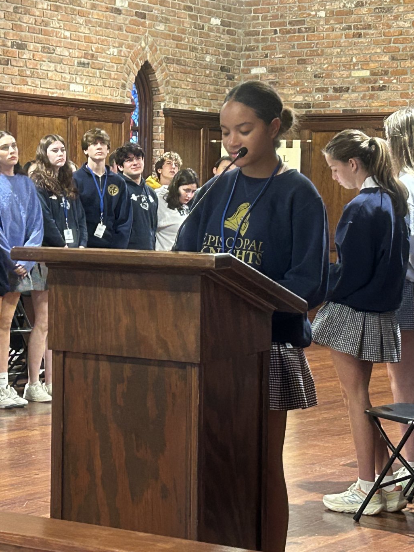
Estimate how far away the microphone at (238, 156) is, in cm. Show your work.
Edges: (245, 146), (176, 235)
Physical size across the line of sight ≈ 30.9 cm
Size in the image = sqrt((245 - 176)^2 + (235 - 146)^2) = 113 px
Focal length ≈ 1020 px
Distance = focal length * physical size / size in the image = 1020 * 30.9 / 113 = 278.9 cm
